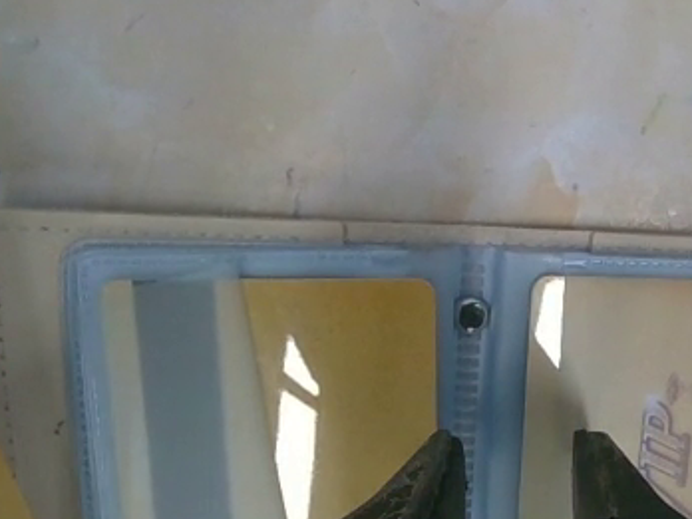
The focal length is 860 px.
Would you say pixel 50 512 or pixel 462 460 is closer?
pixel 462 460

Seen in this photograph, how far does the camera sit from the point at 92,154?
15.8 centimetres

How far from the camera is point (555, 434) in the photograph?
158 millimetres

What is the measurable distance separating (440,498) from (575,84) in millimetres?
77

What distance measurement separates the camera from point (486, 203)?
6.04 inches

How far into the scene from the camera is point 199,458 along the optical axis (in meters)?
0.164

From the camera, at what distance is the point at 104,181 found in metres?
0.159

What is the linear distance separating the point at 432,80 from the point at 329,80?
1.7 centimetres

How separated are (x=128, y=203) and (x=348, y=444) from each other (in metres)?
0.057

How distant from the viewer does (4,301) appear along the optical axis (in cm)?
16.3

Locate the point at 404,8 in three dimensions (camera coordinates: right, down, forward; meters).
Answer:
(0.011, -0.042, 0.150)

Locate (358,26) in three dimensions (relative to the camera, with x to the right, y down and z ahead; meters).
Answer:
(0.003, -0.039, 0.151)

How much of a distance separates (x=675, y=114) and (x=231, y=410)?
96 mm

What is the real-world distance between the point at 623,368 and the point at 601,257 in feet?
0.072

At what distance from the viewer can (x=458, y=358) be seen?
6.19 inches

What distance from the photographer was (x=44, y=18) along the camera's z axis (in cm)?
15.6

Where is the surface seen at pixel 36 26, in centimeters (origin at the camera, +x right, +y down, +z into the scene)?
(-4.8, -3.7, 15.6)

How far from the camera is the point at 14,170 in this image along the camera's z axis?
16.0 centimetres

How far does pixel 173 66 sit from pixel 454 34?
0.153 feet
